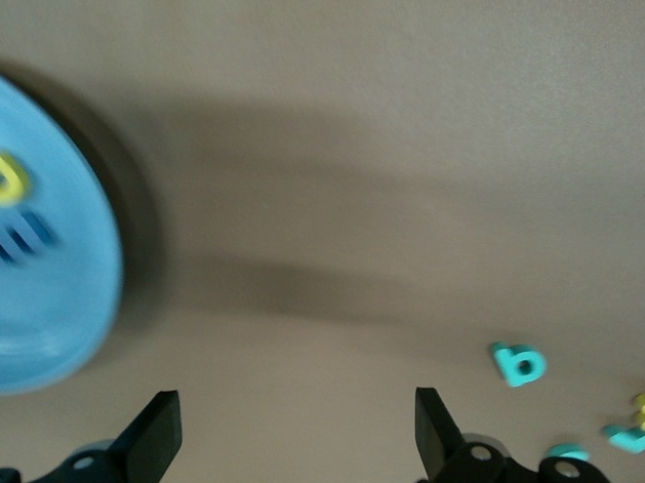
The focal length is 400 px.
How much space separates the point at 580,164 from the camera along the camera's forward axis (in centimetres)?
21.0

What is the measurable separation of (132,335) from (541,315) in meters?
0.258

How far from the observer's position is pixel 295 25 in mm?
193

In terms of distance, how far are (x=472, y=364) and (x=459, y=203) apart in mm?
108

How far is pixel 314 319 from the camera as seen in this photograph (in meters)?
0.247

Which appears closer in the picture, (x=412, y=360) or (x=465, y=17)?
(x=465, y=17)

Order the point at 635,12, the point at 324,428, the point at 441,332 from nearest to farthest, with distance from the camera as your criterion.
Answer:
the point at 635,12, the point at 441,332, the point at 324,428

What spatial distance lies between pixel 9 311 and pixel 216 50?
0.208m

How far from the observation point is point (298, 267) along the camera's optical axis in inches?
9.27

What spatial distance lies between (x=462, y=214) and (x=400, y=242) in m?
0.038

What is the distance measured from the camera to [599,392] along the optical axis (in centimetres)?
25.7

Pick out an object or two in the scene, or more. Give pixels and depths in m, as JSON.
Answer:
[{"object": "blue plate", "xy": [55, 305], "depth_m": 0.244}]

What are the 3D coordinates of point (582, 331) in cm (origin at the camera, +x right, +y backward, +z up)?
(16.2, -24.3, -5.6)

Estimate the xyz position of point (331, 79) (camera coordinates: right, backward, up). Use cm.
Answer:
(0.5, -20.1, 8.2)

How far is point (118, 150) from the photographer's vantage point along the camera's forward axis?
0.709 ft

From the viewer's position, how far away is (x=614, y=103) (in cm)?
19.9

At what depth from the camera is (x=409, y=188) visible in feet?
0.714

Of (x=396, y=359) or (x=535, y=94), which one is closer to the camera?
(x=535, y=94)
